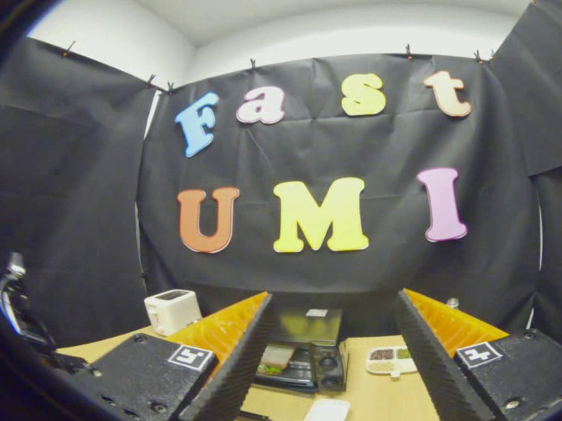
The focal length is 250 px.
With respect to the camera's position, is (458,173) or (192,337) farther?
(458,173)

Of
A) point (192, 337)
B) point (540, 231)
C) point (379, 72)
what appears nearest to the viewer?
point (192, 337)

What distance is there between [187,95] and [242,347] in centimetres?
131.6

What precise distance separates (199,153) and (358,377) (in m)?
1.105

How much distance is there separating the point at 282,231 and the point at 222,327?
0.825m

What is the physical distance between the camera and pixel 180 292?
2.955 ft

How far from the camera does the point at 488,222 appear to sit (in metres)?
0.677

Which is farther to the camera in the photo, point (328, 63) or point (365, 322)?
point (328, 63)

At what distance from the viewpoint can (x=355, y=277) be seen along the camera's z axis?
0.814 m

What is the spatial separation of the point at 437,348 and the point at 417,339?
2.3 cm

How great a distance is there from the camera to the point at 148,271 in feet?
3.299

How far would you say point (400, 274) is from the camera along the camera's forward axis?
2.504 ft

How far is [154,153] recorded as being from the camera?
104.6 centimetres

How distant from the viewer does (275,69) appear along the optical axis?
104.0cm

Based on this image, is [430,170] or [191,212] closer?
[430,170]

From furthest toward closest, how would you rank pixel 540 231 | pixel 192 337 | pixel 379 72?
pixel 379 72 → pixel 540 231 → pixel 192 337

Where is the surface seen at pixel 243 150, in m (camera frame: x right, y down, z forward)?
(-0.168, -0.285, 1.025)

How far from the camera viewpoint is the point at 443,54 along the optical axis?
810 mm

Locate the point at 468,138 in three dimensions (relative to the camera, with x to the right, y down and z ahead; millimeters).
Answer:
(713, -317, 714)

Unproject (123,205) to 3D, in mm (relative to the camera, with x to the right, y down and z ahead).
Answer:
(-724, -11, 951)

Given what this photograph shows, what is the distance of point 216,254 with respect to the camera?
98.1cm

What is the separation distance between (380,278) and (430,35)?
1.494 m

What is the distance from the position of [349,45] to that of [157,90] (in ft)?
3.610
